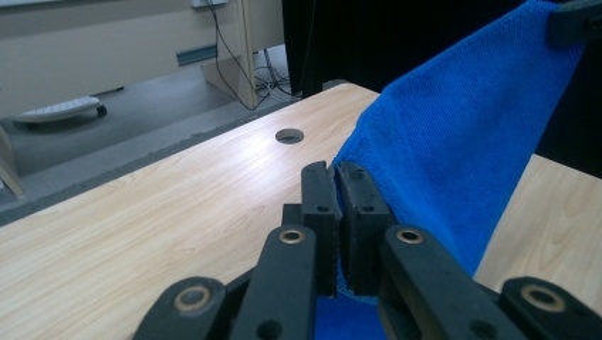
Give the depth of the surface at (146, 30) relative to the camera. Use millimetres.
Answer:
1277 mm.
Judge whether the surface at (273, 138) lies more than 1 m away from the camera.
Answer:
No.
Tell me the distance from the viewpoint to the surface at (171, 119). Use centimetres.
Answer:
169.2 cm.
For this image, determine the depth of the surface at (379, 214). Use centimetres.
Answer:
7.7 cm.
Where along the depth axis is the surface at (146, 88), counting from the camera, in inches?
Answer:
78.6 in.
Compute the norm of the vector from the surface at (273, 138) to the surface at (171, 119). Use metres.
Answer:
1.367 m.
